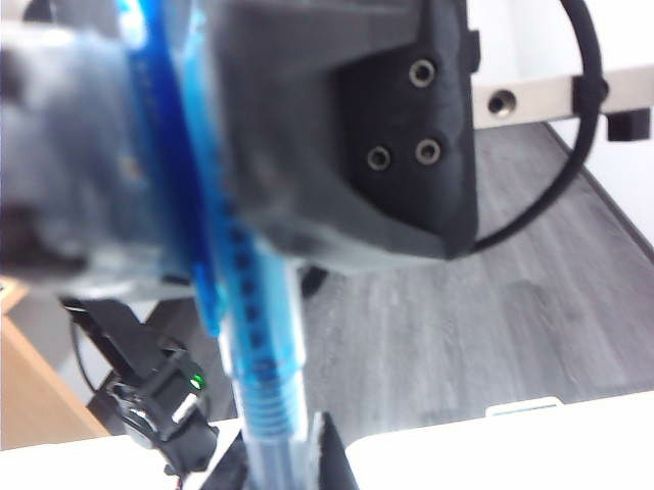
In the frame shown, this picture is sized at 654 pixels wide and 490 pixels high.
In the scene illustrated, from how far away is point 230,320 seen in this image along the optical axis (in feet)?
0.22

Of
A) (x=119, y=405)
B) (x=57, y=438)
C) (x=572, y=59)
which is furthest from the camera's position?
(x=572, y=59)

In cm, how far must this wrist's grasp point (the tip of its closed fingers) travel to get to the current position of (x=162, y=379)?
40.6

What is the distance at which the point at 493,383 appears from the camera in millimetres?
1273

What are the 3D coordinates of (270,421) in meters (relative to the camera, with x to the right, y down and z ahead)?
(-0.010, 0.028, 0.073)

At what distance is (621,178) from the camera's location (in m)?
1.77

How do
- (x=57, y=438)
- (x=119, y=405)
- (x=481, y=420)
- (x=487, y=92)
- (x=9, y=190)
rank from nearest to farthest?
(x=9, y=190), (x=487, y=92), (x=119, y=405), (x=481, y=420), (x=57, y=438)

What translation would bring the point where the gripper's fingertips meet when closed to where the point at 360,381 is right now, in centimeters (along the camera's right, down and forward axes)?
(9.2, 38.4, 132.3)

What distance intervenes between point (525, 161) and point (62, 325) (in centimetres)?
212.8

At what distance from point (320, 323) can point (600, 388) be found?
0.91 metres

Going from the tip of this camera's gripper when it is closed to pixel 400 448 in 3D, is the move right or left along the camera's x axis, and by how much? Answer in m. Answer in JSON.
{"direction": "right", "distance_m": 0.087}

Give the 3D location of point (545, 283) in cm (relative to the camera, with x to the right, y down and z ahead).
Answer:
(70.1, 13.1, 154.0)

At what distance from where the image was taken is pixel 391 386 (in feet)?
4.48

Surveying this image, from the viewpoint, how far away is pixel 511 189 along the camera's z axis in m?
2.17

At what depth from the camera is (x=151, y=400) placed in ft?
1.46

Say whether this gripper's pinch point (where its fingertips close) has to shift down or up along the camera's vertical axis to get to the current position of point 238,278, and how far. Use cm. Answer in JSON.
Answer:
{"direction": "up", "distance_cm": 3.2}

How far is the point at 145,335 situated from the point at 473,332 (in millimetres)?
1192

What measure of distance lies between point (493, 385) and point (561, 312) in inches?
13.50

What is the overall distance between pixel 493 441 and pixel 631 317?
104.1 centimetres

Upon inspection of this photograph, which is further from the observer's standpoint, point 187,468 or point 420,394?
point 420,394

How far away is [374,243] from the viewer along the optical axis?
0.235 ft

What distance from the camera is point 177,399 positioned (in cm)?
46.8

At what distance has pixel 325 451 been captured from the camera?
0.274 ft

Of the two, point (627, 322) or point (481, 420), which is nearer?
point (481, 420)

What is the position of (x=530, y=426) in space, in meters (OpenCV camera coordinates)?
(0.223, 0.206, 0.526)

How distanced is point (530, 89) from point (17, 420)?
152.0cm
